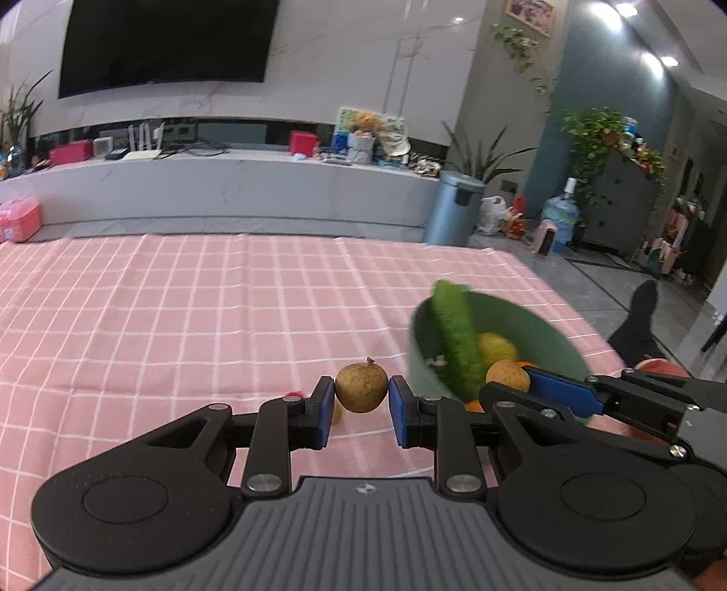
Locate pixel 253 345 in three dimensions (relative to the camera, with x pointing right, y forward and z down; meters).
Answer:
(-0.116, 0.335, 0.042)

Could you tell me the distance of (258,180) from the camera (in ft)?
4.938

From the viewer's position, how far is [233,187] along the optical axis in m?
1.482

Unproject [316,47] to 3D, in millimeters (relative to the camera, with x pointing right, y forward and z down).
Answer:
(-257, 1375, -1334)

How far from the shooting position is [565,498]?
50mm

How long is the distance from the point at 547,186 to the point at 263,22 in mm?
2269

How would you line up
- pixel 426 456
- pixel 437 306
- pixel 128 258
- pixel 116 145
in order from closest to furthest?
pixel 426 456, pixel 437 306, pixel 128 258, pixel 116 145

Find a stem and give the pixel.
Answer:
(370, 361)

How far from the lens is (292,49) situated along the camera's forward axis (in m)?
1.347

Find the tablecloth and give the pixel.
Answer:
(182, 318)

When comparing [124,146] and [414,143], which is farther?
[414,143]

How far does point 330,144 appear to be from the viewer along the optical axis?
1.764m

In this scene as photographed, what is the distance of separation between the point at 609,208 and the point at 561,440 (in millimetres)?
3039

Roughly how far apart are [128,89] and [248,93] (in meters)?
0.689

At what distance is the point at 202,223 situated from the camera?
1.474 meters

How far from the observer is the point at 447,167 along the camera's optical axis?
2001mm

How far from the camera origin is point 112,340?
0.286 metres

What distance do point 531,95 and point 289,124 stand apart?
1635 millimetres

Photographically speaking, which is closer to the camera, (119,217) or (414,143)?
(119,217)
